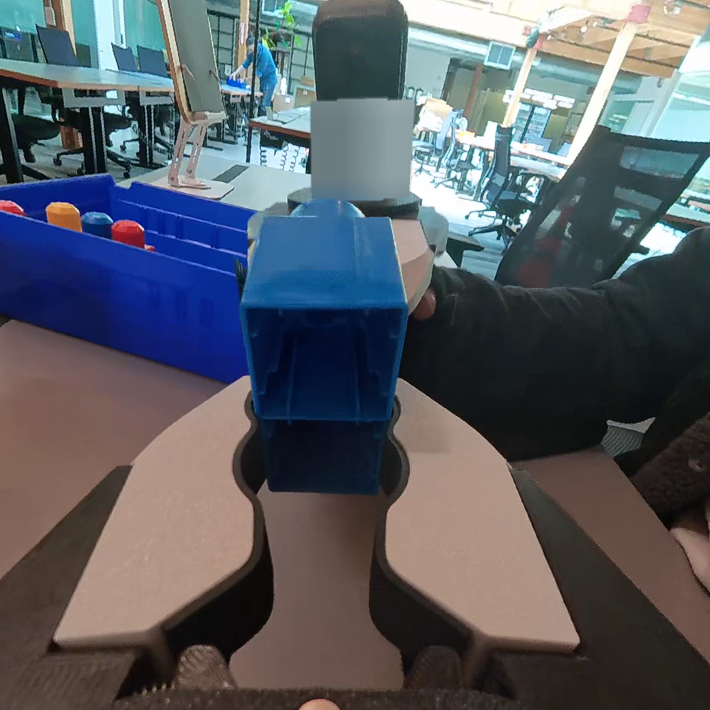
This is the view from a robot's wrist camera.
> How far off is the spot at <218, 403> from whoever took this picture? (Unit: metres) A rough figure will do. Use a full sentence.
From the viewpoint of this photo, the spot at <218, 403> is 0.11 metres away.
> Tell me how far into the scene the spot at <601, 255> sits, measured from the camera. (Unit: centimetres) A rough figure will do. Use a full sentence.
From the viewpoint of this photo, the spot at <601, 255> is 110 centimetres away.
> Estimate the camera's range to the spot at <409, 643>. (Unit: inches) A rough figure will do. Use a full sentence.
Seen from the camera, the spot at <409, 643> lies at a depth of 3 inches.
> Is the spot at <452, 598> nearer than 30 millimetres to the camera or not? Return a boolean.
False
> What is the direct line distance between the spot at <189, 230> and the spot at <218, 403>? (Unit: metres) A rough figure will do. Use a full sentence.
Taking depth into account, the spot at <189, 230> and the spot at <218, 403> are 0.50 metres apart.
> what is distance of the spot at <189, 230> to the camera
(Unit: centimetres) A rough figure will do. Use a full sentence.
The depth of the spot at <189, 230> is 55 centimetres.
